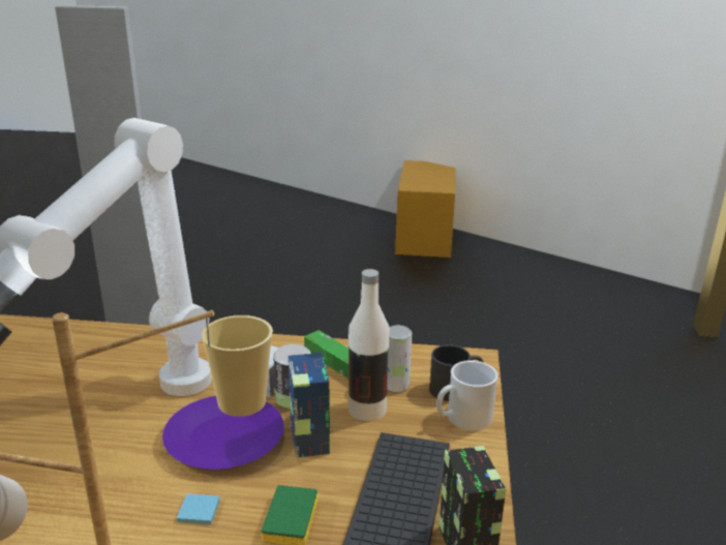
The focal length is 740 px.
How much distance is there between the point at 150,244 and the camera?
53.92 inches

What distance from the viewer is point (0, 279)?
3.552 ft

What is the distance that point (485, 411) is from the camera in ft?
4.573

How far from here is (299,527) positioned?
1140 millimetres

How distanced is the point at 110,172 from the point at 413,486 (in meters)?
0.726

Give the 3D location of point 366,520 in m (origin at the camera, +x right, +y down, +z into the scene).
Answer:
(0.006, 0.396, 1.169)

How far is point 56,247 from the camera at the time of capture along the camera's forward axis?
111.2 cm

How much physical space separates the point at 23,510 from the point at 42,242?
15.08 inches

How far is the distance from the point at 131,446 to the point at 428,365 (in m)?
0.637

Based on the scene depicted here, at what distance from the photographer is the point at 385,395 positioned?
142.8 cm

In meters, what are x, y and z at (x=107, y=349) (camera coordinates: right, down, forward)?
(-0.290, 0.087, 0.833)

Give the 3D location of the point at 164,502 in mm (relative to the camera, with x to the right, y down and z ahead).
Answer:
(-330, 383, 1221)

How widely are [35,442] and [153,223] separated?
462 mm

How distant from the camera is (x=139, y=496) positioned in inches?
48.47

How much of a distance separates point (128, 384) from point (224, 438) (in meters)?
0.294

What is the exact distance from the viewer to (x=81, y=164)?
8.931 ft

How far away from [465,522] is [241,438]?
49.1cm

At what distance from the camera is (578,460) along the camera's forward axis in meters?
2.406
